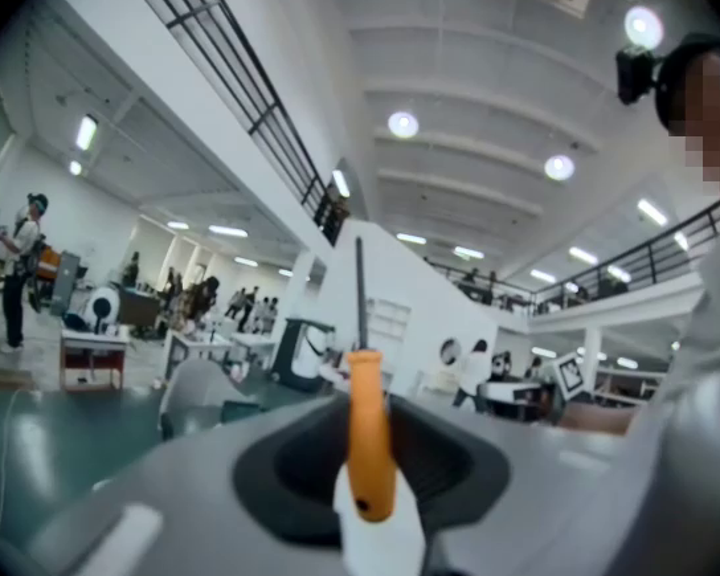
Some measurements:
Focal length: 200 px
### For pixel (305, 276) and pixel (385, 150), which is farther from the camera? Reply in plain English.
Pixel (385, 150).

### depth of pixel (500, 327)
Reply in plain English.
Estimated at 5.02 metres.

### Which is nearer to the camera, would you say: pixel (414, 175) or pixel (316, 392)? Reply in plain English.
pixel (316, 392)

### Check: pixel (291, 139) nearer than 4 metres to camera? (yes/no)
Yes

### Pixel (307, 329) is how far from the camera? Reply in plain English.
2.95 metres, roughly.

